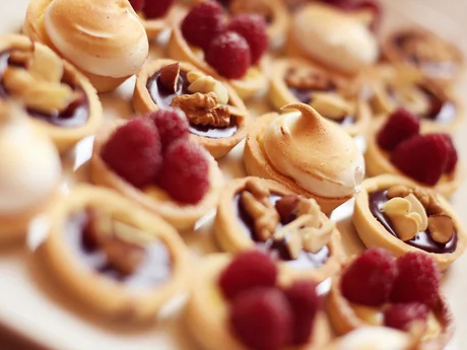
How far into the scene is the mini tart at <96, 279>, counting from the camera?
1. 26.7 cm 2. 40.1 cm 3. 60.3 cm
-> 1
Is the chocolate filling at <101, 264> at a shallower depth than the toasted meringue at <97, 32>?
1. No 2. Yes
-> 2
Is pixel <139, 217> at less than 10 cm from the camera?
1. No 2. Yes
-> 1
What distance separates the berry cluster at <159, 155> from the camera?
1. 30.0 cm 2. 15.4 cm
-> 1
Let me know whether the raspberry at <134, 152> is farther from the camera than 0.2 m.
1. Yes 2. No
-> 1
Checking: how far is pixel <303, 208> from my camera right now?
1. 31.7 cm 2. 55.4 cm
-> 1
